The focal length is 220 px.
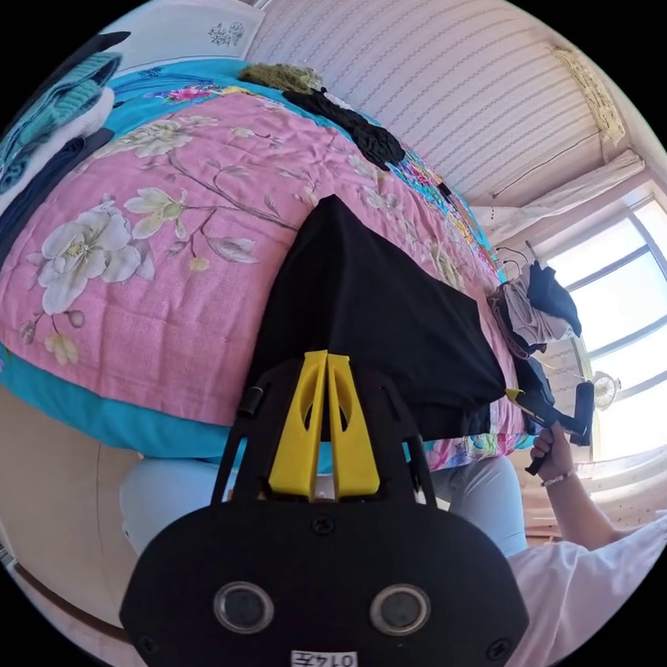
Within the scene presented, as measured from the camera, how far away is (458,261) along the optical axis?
2.238ft

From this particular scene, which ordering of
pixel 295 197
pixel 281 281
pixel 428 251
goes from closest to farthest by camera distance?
pixel 281 281, pixel 295 197, pixel 428 251

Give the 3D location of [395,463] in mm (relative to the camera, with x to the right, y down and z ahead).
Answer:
(21, 42, 63)

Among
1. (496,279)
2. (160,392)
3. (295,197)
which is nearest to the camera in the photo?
(160,392)

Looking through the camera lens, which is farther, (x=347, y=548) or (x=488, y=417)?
(x=488, y=417)

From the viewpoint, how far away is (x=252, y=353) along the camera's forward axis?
20.4cm

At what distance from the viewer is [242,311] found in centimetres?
20.8

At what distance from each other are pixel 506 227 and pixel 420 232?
2061 mm

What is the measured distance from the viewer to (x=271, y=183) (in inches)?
11.55

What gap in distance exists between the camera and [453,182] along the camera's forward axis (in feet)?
5.518

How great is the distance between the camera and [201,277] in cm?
19.3

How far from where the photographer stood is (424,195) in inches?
34.21

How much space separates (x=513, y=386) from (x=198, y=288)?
0.941m

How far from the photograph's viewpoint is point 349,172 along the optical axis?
0.481 meters

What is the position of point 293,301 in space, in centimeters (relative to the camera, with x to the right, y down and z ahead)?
(-4.2, -3.4, 23.3)

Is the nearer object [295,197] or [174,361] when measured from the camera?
[174,361]

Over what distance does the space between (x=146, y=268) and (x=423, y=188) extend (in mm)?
1212

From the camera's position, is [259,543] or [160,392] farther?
[160,392]

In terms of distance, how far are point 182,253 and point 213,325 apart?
86 millimetres

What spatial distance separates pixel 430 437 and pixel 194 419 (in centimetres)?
33.2

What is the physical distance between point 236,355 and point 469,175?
98.89 inches

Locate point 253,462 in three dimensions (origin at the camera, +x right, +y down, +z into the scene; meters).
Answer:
(-0.026, 0.041, 0.061)

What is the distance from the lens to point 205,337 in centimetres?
18.2
